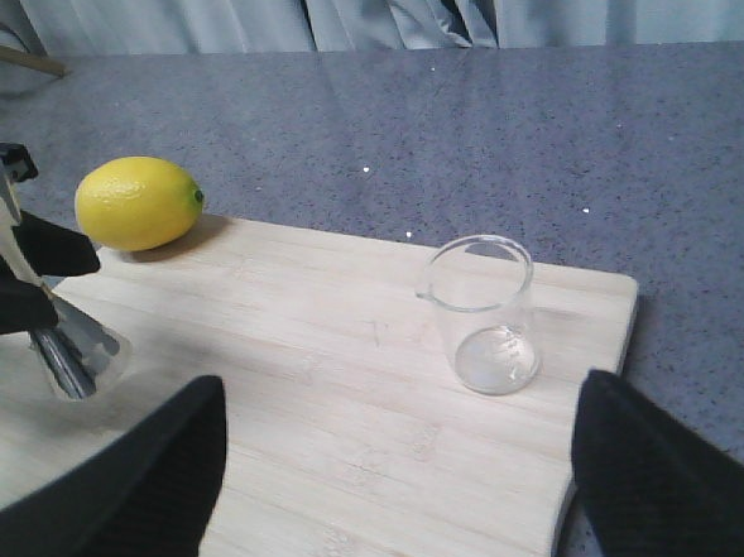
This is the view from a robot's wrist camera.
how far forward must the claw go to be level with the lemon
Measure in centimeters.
29.4 centimeters.

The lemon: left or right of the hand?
Left.

